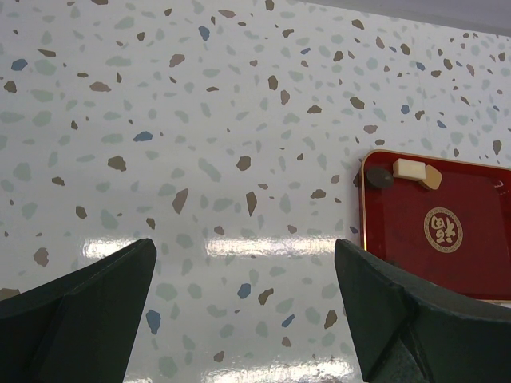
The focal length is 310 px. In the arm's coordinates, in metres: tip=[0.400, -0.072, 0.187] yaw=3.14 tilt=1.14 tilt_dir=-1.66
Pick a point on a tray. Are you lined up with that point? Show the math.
Tray: at (467, 259)
Where the gripper would land, going straight down: (216, 267)
Gap right in the image ≈ 0.302 m
Gap up in the image ≈ 0.012 m
Image right, in the arm's axes = (cos(yaw), sin(yaw)) = (cos(3.14), sin(3.14)) = (-1.000, 0.002)
Image up, in the arm's axes = (-sin(yaw), cos(yaw)) = (-0.002, -1.000)
Move = gap right · image right + gap up · image up = 0.302 · (-1.000, 0.002) + 0.012 · (-0.002, -1.000) = (-0.302, -0.011) m
New position = tip + move = (0.400, -0.072) + (-0.302, -0.011) = (0.098, -0.083) m
Distance to move = √((-0.302)² + (-0.011)²) = 0.302 m
Lined up (within 0.02 m)? 0.302 ≥ 0.02, so no
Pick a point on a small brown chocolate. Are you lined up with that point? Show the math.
Small brown chocolate: at (378, 179)
Where the gripper would land, going straight down: (216, 267)
Gap right in the image ≈ 0.180 m
Gap up in the image ≈ 0.100 m
Image right, in the arm's axes = (cos(yaw), sin(yaw)) = (cos(3.14), sin(3.14)) = (-1.000, 0.002)
Image up, in the arm's axes = (-sin(yaw), cos(yaw)) = (-0.002, -1.000)
Move = gap right · image right + gap up · image up = 0.180 · (-1.000, 0.002) + 0.100 · (-0.002, -1.000) = (-0.180, -0.100) m
New position = tip + move = (0.400, -0.072) + (-0.180, -0.100) = (0.220, -0.172) m
Distance to move = √((-0.180)² + (-0.100)²) = 0.206 m
Lined up (within 0.02 m)? 0.206 ≥ 0.02, so no
